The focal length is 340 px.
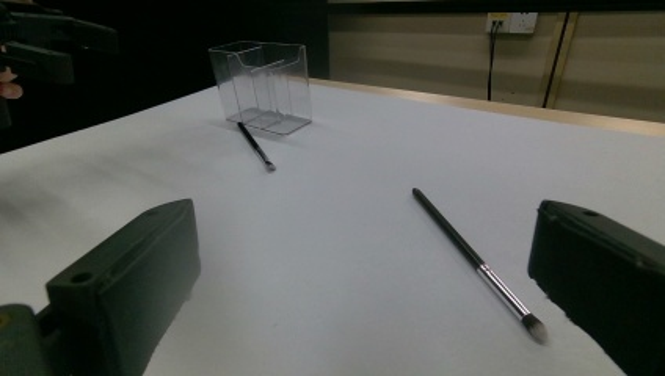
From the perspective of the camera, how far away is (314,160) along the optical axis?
1.232 feet

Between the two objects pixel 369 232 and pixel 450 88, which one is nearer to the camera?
pixel 369 232

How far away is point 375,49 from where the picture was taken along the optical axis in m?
1.649

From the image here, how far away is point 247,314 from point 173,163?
0.251 metres

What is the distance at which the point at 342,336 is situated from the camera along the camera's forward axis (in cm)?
19.2

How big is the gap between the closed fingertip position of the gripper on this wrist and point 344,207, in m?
0.185

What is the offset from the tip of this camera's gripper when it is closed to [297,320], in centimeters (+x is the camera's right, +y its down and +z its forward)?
(-3.0, 7.3, 9.2)

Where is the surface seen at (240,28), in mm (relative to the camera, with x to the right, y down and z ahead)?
(-276, -480, 1027)

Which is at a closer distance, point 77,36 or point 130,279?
point 130,279

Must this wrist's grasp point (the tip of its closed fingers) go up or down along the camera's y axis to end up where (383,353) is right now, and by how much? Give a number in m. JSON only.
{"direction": "down", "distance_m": 0.082}

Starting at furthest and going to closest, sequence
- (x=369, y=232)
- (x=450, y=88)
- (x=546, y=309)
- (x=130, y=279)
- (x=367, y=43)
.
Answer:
(x=367, y=43)
(x=450, y=88)
(x=369, y=232)
(x=546, y=309)
(x=130, y=279)

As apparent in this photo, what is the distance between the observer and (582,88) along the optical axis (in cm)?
127.5

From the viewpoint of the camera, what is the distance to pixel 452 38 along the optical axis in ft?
4.696

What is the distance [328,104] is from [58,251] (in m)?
0.378

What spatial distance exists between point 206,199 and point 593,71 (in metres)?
1.468

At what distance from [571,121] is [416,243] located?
1.145ft

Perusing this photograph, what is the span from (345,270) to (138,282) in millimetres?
182

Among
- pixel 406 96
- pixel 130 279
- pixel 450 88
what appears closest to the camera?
pixel 130 279

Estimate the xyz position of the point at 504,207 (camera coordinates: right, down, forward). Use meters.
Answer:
(0.140, 0.016, 0.276)

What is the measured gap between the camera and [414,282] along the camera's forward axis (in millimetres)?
219

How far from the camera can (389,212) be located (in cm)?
28.6

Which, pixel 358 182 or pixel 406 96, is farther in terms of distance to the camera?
pixel 406 96

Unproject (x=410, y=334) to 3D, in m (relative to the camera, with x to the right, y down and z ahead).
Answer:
(0.044, 0.082, 0.189)

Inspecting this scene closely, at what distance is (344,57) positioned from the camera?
1.768 m

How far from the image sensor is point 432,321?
19.4cm

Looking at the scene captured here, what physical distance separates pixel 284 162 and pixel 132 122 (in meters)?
0.314

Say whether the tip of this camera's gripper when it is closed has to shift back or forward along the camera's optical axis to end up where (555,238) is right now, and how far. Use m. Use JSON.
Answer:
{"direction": "back", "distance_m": 0.034}
